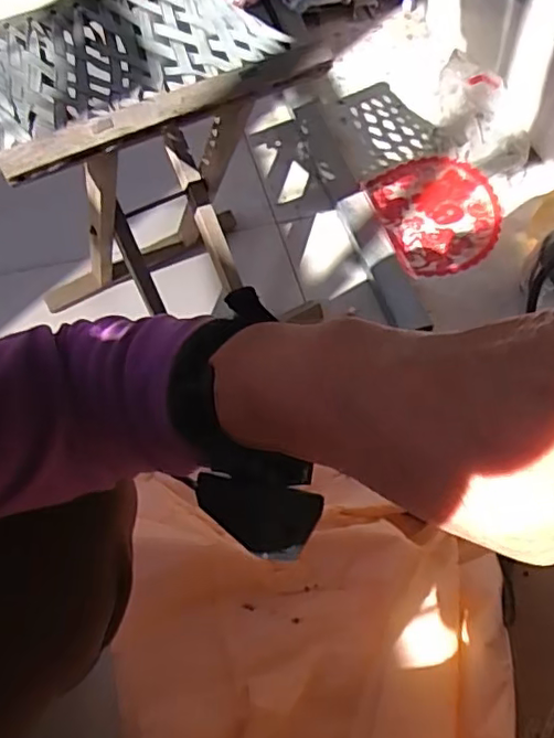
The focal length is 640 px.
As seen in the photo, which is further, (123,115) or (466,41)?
(466,41)

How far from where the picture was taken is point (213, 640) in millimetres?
704

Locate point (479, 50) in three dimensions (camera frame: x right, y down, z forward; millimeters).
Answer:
(459, -723, 1443)

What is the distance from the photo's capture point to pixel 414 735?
606mm

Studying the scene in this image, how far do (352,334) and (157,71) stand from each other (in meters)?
0.579

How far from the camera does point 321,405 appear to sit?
0.684ft

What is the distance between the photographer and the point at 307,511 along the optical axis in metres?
0.266

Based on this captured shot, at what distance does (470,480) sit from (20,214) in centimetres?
128.9

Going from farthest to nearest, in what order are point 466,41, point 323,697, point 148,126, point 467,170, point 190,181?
point 466,41 > point 467,170 > point 190,181 > point 323,697 > point 148,126

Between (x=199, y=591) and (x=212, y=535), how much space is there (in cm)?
6.1

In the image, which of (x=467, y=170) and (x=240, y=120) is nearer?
(x=240, y=120)

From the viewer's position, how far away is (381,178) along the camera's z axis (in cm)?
121.9

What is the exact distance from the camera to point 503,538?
0.175m

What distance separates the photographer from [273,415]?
0.743 feet

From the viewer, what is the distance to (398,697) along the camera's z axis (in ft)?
2.065

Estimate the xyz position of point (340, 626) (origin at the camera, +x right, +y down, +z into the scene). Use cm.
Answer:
(6.8, 27.4, 69.2)

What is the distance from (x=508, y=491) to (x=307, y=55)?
57.3 centimetres

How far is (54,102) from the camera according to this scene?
0.624 meters

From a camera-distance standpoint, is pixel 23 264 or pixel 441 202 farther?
pixel 23 264

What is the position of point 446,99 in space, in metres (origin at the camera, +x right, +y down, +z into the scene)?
(0.348, -0.554, 1.311)

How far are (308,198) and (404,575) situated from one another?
0.743 metres

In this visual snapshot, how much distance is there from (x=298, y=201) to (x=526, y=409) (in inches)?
42.43

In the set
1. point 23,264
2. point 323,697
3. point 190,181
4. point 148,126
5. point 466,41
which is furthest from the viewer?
point 466,41
